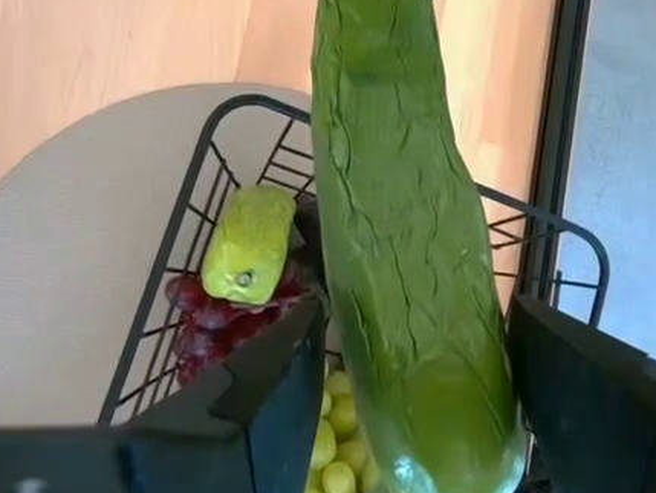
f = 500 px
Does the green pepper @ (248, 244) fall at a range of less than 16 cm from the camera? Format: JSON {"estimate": false}
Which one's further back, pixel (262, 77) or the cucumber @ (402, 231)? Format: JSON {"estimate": "pixel (262, 77)"}
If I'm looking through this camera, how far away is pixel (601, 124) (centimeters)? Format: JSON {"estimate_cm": 131.1}
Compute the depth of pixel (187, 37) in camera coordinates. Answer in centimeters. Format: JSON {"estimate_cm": 33.6}
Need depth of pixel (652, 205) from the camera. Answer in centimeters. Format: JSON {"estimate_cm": 134.6}
